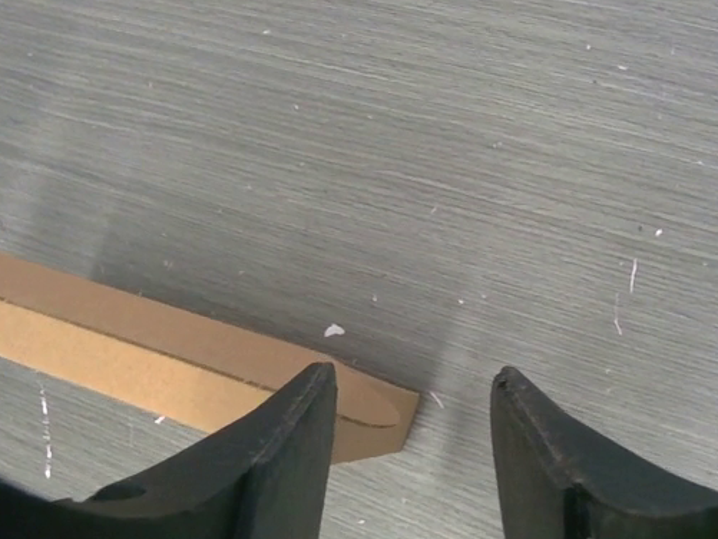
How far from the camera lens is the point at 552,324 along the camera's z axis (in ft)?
0.974

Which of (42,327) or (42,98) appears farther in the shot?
(42,98)

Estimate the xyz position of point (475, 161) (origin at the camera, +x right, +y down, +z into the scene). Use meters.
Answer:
(0.062, -0.057, 0.327)

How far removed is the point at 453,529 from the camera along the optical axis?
28.7 centimetres

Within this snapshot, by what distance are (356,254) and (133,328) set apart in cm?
15.0

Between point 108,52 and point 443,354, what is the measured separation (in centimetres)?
28.3

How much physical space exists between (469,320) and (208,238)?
0.154 meters

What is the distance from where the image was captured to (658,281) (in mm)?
288

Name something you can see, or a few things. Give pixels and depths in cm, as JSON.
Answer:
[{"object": "box", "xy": [79, 333], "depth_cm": 20.1}]

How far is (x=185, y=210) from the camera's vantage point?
36.7cm

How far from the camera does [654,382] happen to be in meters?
0.278

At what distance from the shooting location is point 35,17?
42.9 centimetres

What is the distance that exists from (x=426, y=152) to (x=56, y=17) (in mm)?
264

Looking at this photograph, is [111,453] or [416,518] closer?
[416,518]

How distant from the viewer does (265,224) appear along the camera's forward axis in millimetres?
351

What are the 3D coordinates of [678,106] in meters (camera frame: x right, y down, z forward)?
(0.163, -0.083, 0.305)

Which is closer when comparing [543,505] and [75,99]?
[543,505]

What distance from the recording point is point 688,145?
29.9cm
